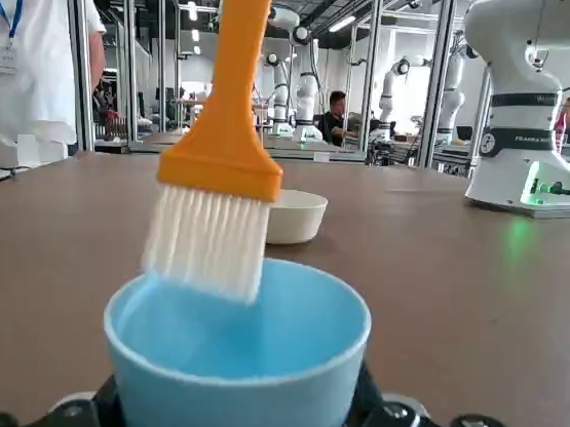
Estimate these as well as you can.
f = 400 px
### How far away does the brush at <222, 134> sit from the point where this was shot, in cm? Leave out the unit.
12.4

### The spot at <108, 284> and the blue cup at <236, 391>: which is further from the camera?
spot at <108, 284>

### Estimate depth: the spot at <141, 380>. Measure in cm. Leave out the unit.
9.0

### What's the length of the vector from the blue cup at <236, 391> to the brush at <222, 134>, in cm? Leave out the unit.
7.5

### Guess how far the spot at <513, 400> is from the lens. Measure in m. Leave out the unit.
0.213

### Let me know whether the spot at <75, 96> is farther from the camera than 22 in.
yes

